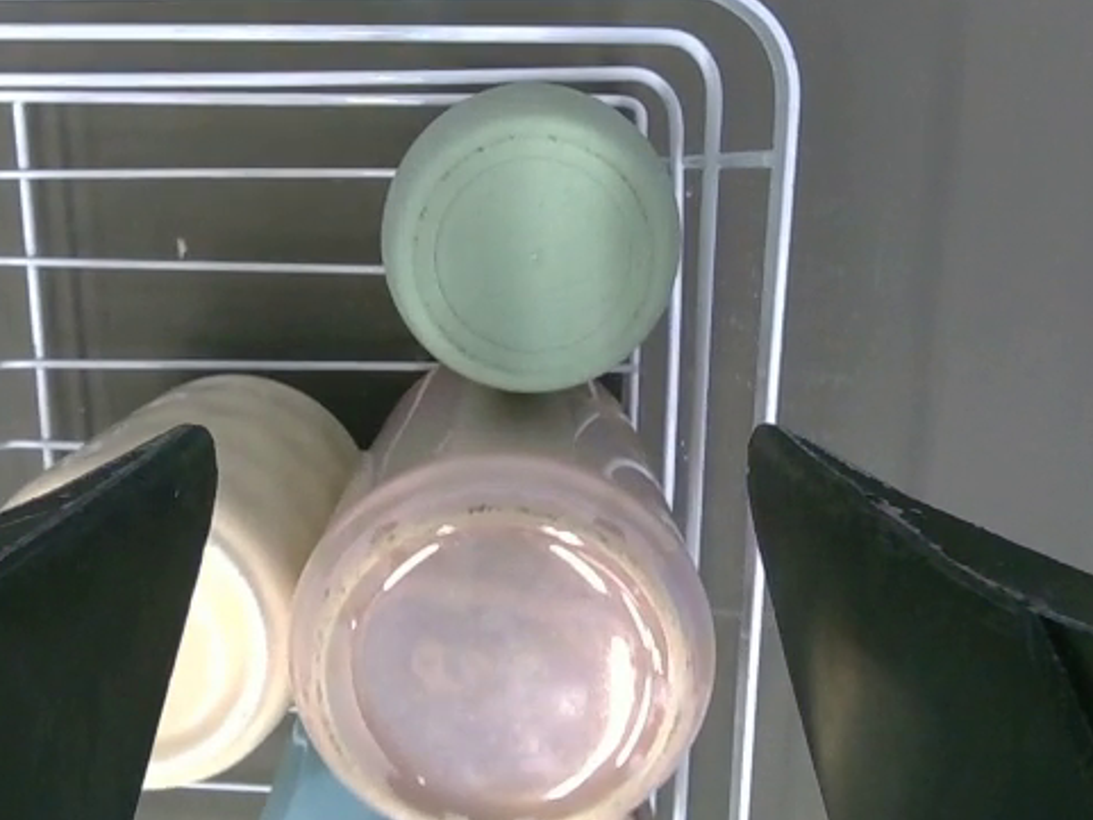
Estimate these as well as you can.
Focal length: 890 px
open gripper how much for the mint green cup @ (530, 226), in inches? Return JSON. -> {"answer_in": 2.2}
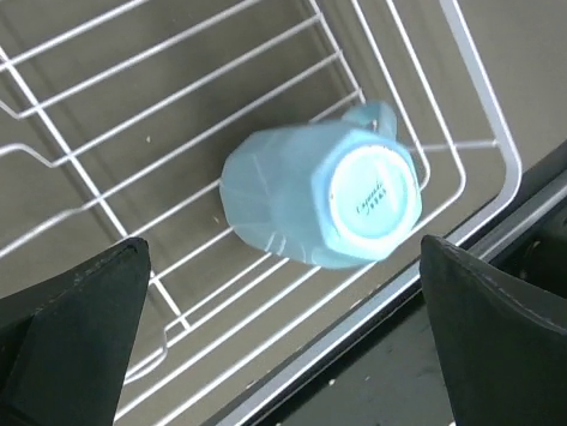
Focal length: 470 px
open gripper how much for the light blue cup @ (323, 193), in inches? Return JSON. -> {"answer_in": 2.8}
